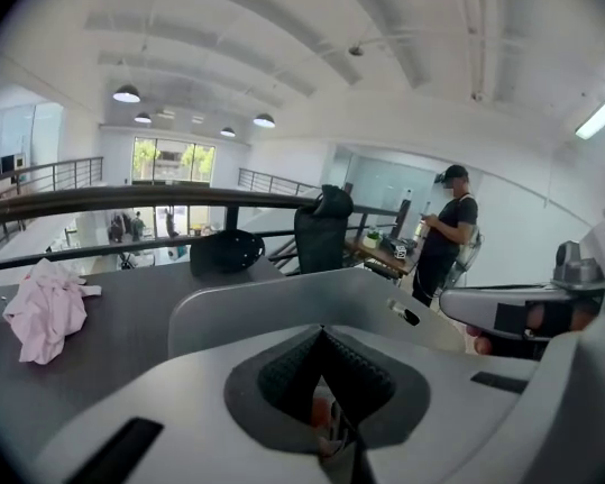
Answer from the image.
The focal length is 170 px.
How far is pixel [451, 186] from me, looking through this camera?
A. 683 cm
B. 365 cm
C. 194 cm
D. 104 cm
D
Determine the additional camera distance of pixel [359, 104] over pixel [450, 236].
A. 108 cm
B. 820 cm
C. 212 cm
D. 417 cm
C
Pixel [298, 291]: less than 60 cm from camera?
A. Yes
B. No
A
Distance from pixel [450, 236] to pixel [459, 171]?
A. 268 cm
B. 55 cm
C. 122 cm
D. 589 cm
B
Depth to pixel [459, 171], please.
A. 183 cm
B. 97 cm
B
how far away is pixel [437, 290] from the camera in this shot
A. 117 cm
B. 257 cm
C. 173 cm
A
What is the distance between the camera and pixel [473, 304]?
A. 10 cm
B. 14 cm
A
